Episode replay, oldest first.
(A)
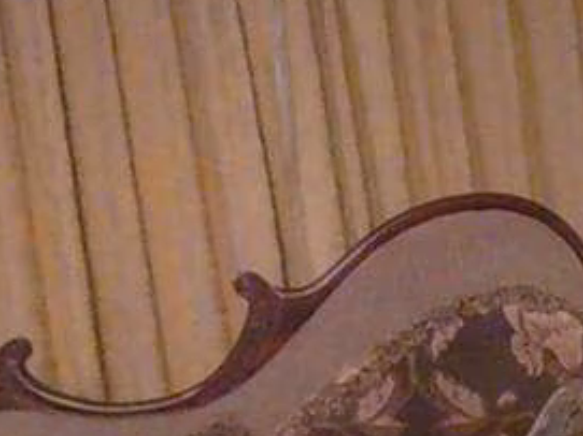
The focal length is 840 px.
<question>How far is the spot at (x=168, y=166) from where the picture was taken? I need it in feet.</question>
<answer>about 8.1 feet</answer>
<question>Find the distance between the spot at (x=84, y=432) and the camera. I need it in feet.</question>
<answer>about 6.1 feet</answer>
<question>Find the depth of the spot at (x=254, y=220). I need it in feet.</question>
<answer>about 8.0 feet</answer>
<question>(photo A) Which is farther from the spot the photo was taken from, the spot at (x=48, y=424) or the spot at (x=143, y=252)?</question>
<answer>the spot at (x=143, y=252)</answer>
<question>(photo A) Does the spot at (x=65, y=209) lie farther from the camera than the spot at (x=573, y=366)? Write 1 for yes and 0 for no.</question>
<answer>1</answer>
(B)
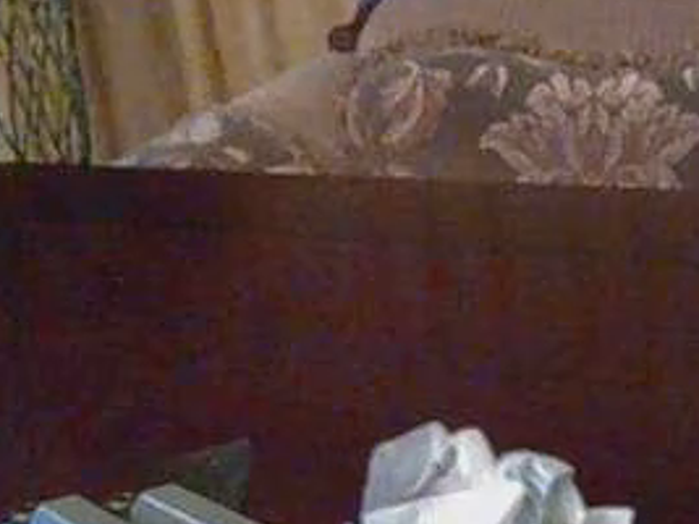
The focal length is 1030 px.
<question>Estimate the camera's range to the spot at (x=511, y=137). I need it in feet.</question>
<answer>about 4.6 feet</answer>
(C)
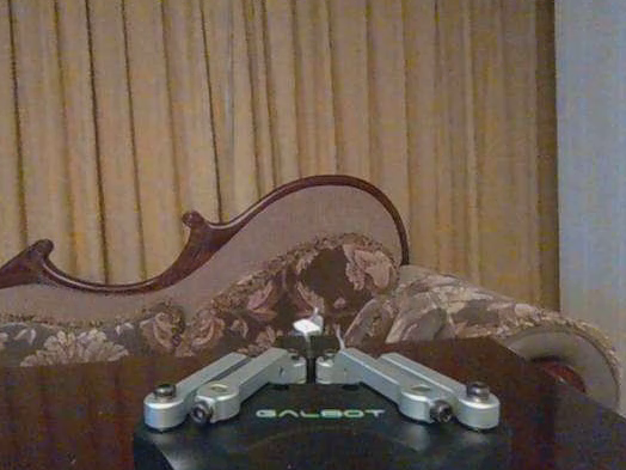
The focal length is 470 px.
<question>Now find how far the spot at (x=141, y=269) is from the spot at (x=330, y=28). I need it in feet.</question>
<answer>about 4.9 feet</answer>
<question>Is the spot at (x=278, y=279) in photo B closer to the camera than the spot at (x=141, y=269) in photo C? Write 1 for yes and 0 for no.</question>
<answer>1</answer>
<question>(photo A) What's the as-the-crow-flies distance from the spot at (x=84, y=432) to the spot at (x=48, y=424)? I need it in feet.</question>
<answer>about 0.3 feet</answer>
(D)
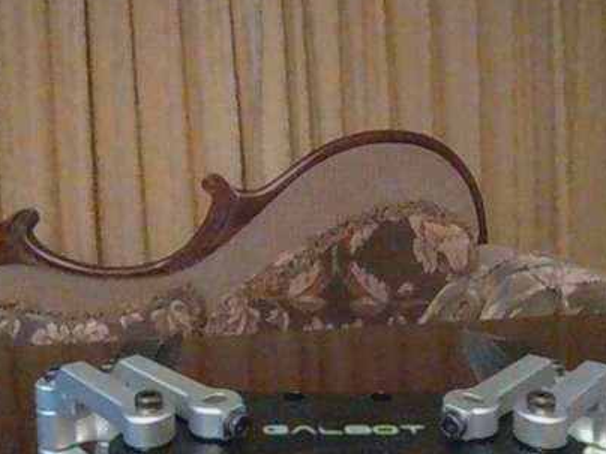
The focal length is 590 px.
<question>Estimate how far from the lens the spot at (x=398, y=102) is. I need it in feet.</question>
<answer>about 7.5 feet</answer>
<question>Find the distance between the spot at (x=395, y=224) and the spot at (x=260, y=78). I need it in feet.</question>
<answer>about 3.2 feet</answer>
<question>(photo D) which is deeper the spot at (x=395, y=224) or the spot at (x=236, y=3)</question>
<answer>the spot at (x=236, y=3)</answer>
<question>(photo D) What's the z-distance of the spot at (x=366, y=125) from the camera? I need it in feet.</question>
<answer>about 7.5 feet</answer>
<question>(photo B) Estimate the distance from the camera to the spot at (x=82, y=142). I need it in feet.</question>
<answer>about 7.0 feet</answer>
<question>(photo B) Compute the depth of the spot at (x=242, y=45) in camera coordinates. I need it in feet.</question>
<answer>about 8.4 feet</answer>
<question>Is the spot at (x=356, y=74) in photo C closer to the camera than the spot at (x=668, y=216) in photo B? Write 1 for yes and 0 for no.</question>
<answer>0</answer>
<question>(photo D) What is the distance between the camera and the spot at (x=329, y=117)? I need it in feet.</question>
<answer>about 7.4 feet</answer>
